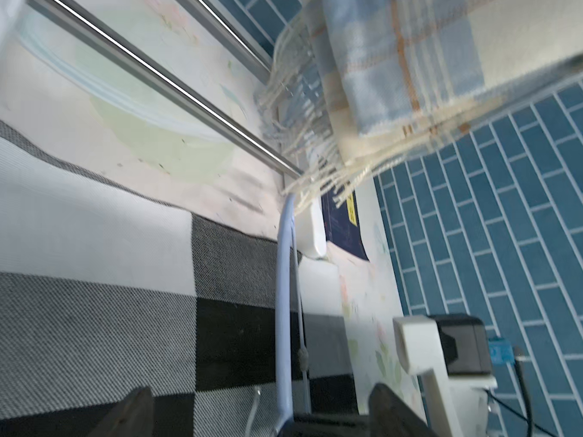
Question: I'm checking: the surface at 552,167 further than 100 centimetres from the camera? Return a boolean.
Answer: False

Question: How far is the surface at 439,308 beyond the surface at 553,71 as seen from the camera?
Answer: 48.2 centimetres

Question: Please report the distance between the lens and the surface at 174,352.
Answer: 21.9 centimetres

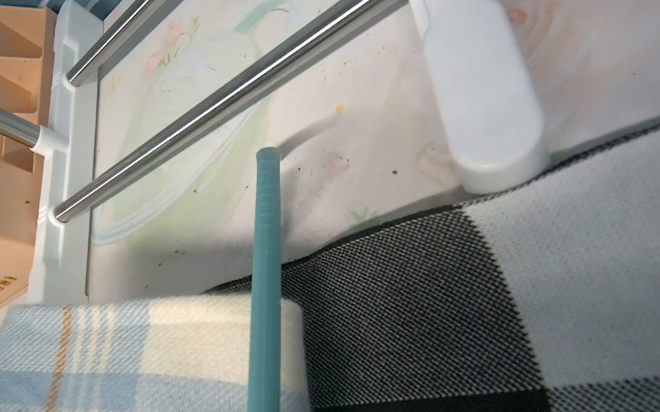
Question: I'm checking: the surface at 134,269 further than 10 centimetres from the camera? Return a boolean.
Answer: True

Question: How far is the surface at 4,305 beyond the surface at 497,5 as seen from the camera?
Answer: 23.4 centimetres

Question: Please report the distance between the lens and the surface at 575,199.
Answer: 17.3 centimetres

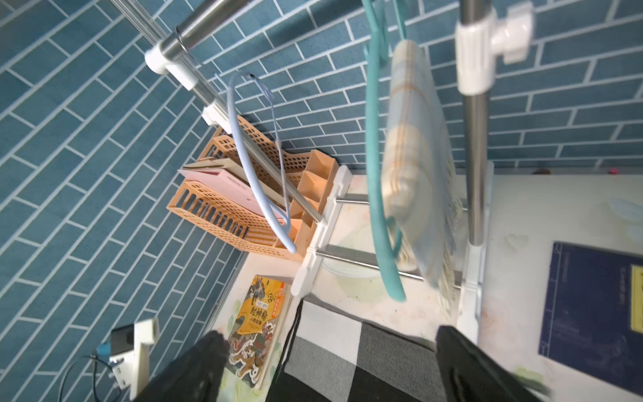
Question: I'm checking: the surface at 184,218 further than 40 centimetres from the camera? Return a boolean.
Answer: True

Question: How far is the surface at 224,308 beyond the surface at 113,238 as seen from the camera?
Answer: 15.1 centimetres

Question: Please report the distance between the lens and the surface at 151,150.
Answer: 60.3 centimetres

